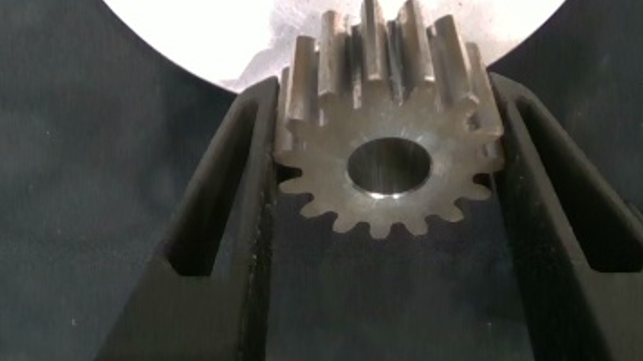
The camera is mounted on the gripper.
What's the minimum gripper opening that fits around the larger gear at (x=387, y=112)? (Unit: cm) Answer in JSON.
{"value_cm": 3.8}
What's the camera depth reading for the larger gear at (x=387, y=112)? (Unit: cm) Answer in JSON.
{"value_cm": 10.0}
